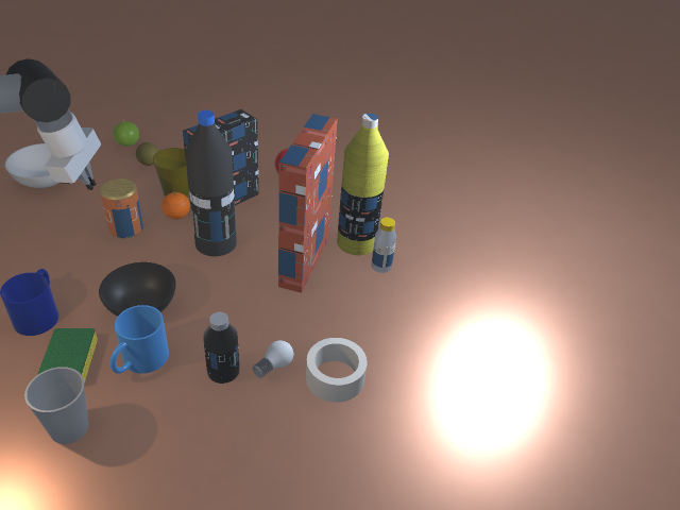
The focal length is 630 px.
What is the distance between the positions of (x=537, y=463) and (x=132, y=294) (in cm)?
79.4

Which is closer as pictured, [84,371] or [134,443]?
[134,443]

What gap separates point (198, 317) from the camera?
120.2 centimetres

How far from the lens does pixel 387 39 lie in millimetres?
2269

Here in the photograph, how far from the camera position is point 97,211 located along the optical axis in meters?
1.420

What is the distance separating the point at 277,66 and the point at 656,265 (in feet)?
4.185

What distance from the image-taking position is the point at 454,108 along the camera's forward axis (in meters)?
1.907

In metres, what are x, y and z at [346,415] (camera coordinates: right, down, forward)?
(0.012, 0.270, 1.057)

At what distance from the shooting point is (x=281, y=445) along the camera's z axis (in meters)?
1.007

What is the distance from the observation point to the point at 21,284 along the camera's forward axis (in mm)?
1150

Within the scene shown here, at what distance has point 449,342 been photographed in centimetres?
119.6

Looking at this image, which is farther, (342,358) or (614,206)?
(614,206)

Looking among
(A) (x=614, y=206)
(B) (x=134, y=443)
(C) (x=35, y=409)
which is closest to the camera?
(C) (x=35, y=409)

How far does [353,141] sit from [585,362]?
0.607 metres

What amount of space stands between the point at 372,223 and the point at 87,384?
2.048ft

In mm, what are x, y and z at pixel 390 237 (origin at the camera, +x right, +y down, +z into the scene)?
(102, -35, 1274)

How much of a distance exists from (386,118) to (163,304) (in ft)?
3.136

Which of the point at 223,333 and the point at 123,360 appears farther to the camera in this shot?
the point at 123,360

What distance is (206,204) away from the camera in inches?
49.00

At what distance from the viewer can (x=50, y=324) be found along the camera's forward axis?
1.150 metres

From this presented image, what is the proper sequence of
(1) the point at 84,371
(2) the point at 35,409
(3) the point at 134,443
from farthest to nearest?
(1) the point at 84,371 → (3) the point at 134,443 → (2) the point at 35,409

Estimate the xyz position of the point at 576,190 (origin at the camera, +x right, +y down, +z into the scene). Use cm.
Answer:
(60.6, -16.5, 161.6)

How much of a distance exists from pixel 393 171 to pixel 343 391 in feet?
2.401
